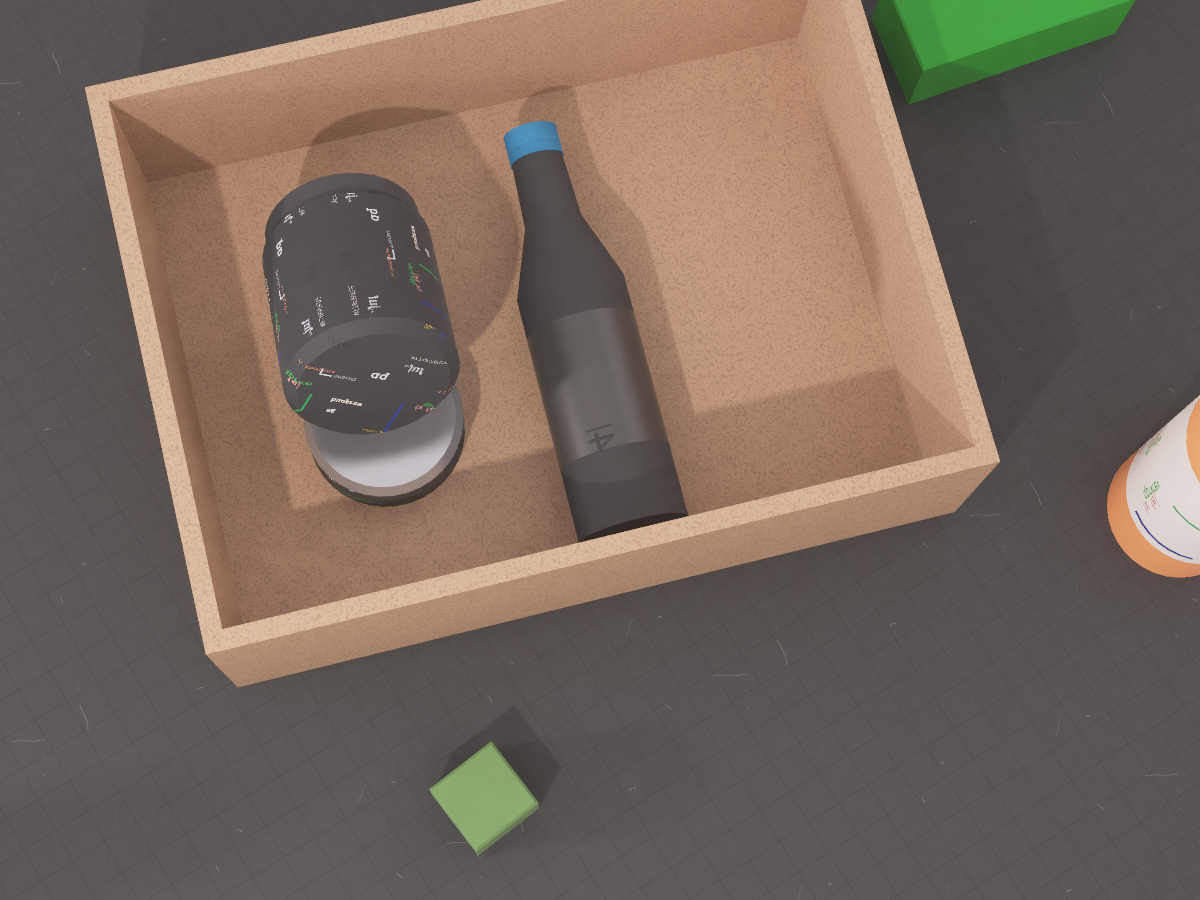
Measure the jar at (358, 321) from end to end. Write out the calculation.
Physical span ≈ 13.5 cm
Edges: (325, 176), (384, 431)
Span in pixels = √((384 − 325)² + (431 − 176)²) = 262 px
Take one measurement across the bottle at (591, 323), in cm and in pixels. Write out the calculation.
Physical span ≈ 5.8 cm
Edges: (527, 340), (633, 313)
Span in pixels = √((633 − 527)² + (340 − 313)²) = 109 px
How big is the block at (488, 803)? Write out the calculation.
Physical span ≈ 4.1 cm
Edges: (460, 766), (509, 830)
Span in pixels = √((509 − 460)² + (830 − 766)²) = 81 px
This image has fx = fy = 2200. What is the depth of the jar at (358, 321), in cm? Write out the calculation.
Distance = focal length × physical span / span in pixels = 2200 × 13.5 / 262 = 113.4 cm
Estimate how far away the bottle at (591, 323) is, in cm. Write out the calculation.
Distance = focal length × physical span / span in pixels = 2200 × 5.8 / 109 = 117.1 cm
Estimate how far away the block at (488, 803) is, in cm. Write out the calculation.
Distance = focal length × physical span / span in pixels = 2200 × 4.1 / 81 = 111.4 cm
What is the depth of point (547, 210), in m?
1.190
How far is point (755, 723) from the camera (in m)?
1.177
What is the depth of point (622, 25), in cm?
119.1
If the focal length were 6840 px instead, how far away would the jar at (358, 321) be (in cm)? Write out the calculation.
Distance = focal length × physical span / span in pixels = 6840 × 13.5 / 262 = 352.4 cm
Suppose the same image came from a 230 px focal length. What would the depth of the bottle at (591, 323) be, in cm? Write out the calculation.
Distance = focal length × physical span / span in pixels = 230 × 5.8 / 109 = 12.2 cm
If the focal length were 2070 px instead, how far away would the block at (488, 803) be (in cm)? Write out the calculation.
Distance = focal length × physical span / span in pixels = 2070 × 4.1 / 81 = 104.8 cm
